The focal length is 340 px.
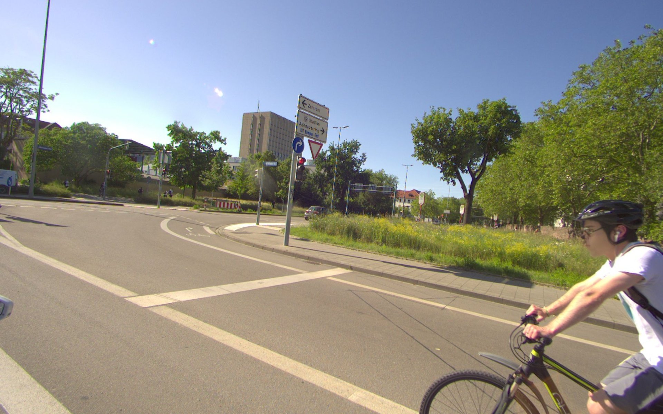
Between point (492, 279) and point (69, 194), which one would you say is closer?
point (492, 279)

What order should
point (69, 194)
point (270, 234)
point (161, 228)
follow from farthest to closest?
1. point (69, 194)
2. point (270, 234)
3. point (161, 228)

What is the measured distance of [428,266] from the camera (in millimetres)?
11130

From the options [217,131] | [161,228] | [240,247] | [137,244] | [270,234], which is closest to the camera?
[137,244]

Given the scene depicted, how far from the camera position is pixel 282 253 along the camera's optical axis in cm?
1126

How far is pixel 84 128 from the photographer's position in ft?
130

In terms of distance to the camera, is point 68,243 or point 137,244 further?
point 137,244

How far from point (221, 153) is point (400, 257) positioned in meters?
47.4

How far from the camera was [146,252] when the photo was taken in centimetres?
865

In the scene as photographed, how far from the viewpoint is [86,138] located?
38.7m

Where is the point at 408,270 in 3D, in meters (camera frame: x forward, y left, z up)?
(10.14, -2.24, -1.55)

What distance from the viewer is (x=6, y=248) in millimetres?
6817

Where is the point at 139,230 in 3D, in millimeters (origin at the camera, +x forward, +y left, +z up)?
(12432, 7057, -509)

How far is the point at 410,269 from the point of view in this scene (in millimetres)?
10312

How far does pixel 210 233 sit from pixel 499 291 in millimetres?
11280

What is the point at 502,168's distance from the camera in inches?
1858

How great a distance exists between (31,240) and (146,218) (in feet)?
28.7

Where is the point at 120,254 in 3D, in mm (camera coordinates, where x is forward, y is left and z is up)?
(7840, 4894, -838)

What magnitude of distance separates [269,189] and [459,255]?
58733mm

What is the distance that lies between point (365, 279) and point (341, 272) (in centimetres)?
84

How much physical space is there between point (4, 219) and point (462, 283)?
46.2 feet

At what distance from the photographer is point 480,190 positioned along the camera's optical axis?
6290cm

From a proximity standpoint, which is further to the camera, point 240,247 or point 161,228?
point 161,228
